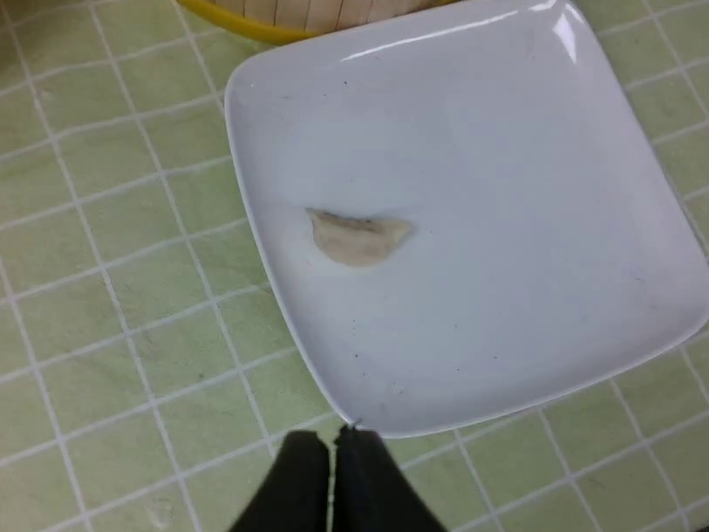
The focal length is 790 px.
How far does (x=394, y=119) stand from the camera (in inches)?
18.11

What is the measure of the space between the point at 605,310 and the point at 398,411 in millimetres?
133

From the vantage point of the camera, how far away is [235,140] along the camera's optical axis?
423 millimetres

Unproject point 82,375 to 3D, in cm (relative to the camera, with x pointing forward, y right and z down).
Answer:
(39.2, -13.8, 5.5)

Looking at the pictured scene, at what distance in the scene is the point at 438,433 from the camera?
1.347ft

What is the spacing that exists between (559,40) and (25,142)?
0.31m

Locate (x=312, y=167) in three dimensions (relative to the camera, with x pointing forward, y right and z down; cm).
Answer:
(44.2, -2.4, -5.5)

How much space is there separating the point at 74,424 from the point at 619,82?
1.239 feet

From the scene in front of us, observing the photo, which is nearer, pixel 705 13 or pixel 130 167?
pixel 130 167

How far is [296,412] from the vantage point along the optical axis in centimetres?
40.2

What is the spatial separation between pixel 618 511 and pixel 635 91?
0.26 metres

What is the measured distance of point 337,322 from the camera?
413mm

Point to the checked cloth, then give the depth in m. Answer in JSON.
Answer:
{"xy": [17, 318], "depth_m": 0.396}

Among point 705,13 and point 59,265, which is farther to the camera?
point 705,13

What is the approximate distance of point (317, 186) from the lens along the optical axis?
43.9 centimetres

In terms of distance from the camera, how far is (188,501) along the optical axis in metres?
0.38

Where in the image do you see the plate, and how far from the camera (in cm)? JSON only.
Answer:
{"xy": [523, 229], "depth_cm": 45.0}

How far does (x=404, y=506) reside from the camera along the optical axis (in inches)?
3.55
